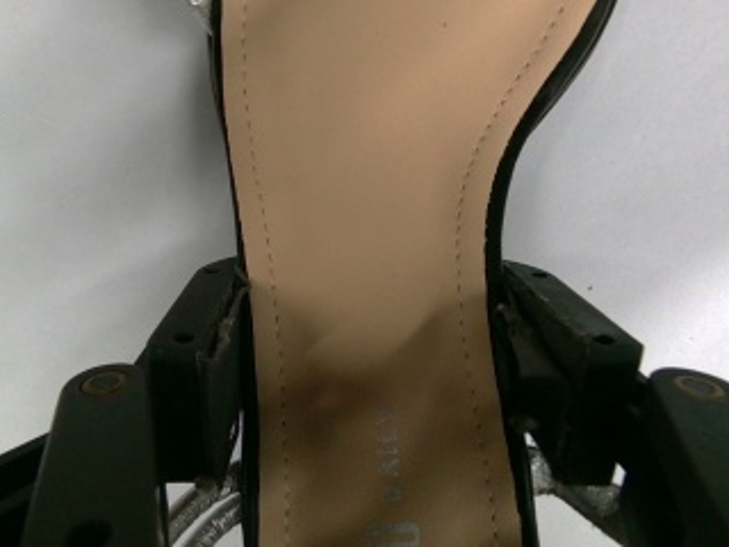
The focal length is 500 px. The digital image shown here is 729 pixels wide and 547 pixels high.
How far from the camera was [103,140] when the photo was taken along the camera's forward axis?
0.372 feet

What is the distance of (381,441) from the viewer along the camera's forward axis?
0.09 m

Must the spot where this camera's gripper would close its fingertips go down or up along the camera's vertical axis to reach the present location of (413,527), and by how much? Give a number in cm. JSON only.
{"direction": "down", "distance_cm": 3.5}

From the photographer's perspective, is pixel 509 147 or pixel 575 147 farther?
pixel 575 147

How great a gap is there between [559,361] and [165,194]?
93mm

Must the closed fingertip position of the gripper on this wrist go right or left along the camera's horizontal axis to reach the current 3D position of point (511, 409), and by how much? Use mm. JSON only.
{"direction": "right", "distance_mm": 23}

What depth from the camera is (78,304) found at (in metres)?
0.12

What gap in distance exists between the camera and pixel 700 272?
12.9 centimetres

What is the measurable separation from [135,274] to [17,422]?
53mm

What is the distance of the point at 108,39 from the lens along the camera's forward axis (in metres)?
0.11

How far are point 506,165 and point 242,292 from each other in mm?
52

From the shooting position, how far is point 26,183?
0.373 ft

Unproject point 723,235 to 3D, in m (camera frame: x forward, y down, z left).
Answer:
(0.127, -0.009, -0.088)

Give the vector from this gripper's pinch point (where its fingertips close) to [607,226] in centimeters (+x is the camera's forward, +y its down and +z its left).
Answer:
(1.1, -1.9, -5.8)

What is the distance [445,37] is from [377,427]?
69 mm

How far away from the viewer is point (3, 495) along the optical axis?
0.199 feet

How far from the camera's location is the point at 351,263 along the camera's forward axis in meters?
0.09

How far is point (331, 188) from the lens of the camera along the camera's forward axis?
0.09 metres

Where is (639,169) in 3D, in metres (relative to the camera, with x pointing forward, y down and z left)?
(0.123, -0.025, -0.066)

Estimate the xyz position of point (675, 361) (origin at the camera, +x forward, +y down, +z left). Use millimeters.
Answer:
(132, 23, -80)

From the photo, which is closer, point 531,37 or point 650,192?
point 531,37

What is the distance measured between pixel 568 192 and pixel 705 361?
0.06 m

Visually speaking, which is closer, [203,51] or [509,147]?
[509,147]

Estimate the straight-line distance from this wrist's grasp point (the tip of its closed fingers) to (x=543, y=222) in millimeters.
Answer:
47

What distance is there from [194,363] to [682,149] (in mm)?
121
